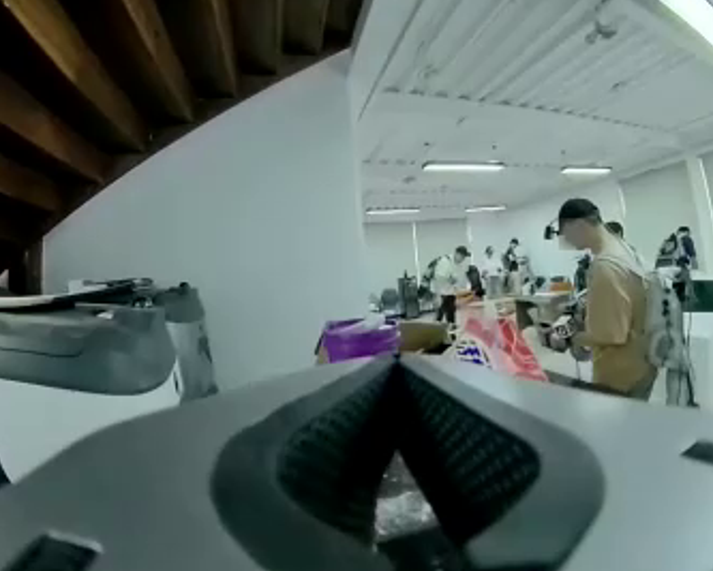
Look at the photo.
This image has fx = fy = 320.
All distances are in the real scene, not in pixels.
The distance separating pixel (532, 39) and pixel (236, 221) is roughly 2.27 meters.
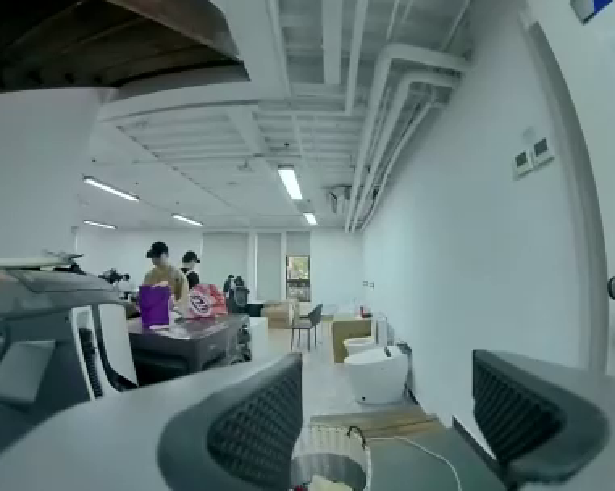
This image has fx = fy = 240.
The distance separating pixel (528, 239) and pixel (431, 230) is roughly 1.03 meters.
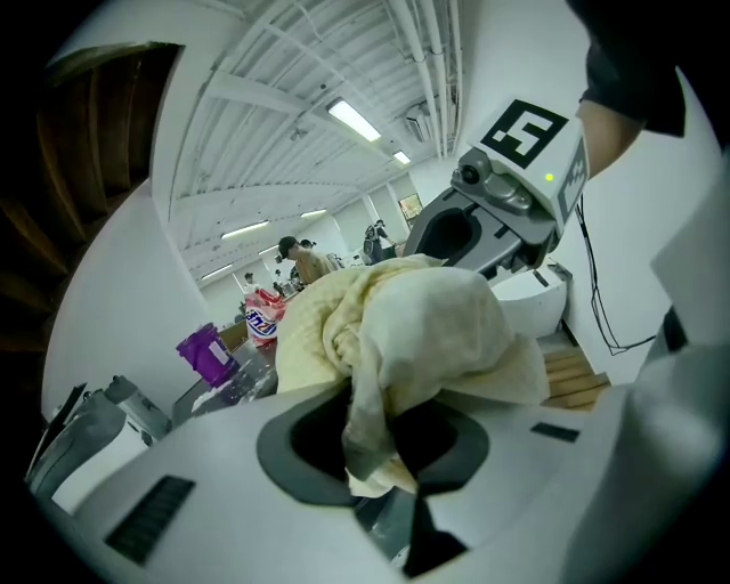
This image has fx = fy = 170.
The distance separating pixel (272, 163) and pixel (370, 327) is roughly 3.02 meters.
